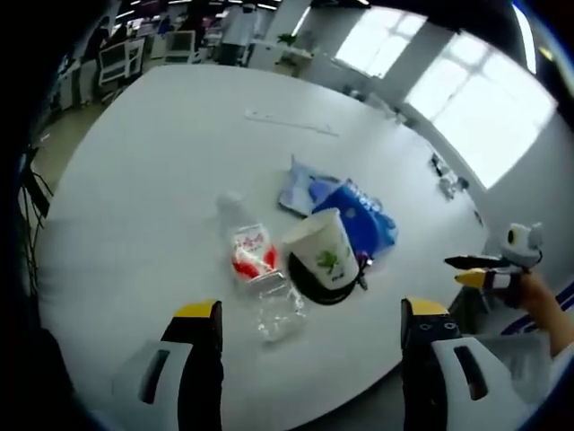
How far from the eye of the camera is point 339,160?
1.476ft

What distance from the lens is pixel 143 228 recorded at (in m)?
0.18

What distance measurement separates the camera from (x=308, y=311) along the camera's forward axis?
220 mm

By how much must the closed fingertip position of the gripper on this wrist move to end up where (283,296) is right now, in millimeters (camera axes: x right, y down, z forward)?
(-25, 41, 95)

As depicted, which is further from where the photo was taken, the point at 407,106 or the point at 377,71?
the point at 377,71

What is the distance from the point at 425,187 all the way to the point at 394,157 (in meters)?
0.18

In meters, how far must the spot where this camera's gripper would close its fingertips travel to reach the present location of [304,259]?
0.08

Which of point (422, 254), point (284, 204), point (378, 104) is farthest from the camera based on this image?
point (378, 104)

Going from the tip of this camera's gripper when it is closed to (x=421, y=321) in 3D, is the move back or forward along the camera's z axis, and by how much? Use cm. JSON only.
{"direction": "back", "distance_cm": 5.1}

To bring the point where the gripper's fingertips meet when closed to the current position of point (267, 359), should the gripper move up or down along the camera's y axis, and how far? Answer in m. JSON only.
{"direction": "down", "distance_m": 0.102}

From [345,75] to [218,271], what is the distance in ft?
8.27

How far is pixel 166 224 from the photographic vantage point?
0.20 metres

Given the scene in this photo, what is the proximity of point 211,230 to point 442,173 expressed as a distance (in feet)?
4.20

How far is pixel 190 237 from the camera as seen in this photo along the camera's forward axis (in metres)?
0.21

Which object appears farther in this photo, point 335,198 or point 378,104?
point 378,104

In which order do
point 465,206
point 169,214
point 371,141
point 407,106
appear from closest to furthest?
point 169,214, point 371,141, point 465,206, point 407,106

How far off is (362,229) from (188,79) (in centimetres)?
73.2

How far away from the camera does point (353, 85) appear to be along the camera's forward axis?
1928 mm

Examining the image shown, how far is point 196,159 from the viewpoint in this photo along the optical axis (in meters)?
0.28

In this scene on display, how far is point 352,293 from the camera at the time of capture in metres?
0.26

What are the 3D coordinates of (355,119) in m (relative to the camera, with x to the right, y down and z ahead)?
(0.215, -0.440, 0.724)

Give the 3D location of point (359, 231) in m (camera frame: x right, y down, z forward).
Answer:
(0.083, 0.015, 0.291)

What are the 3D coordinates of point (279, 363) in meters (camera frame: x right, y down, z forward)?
(-0.030, 0.159, 0.170)

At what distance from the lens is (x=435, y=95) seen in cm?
177.7

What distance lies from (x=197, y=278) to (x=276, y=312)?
0.331 ft

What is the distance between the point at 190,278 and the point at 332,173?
33.6 centimetres

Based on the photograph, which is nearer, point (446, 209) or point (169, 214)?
point (169, 214)
